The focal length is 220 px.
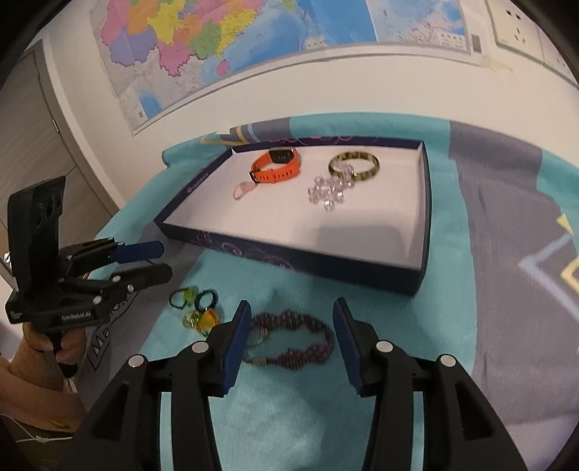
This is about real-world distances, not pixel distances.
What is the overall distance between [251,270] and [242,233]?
5.1 centimetres

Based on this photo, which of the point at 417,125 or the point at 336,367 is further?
the point at 417,125

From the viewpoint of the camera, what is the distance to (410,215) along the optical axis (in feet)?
0.584

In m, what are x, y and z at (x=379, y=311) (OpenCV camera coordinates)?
(0.058, 0.040, 0.135)

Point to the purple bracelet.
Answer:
[289, 341]

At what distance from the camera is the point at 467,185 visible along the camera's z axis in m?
0.178

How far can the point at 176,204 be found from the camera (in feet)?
0.898

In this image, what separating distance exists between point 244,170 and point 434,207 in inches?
10.48

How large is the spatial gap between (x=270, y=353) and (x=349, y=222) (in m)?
0.127

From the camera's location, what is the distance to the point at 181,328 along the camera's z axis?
0.168m

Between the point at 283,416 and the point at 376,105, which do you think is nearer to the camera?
the point at 283,416

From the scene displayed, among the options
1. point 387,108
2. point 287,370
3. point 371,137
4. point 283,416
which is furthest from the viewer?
point 387,108

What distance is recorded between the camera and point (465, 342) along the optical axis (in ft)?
0.325

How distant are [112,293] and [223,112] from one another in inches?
16.22

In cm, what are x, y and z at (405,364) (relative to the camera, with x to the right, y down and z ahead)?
(4.0, 4.0, 6.3)

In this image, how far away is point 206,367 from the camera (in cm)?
6.8

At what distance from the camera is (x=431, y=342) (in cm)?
10.9

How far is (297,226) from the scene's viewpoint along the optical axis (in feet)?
0.678
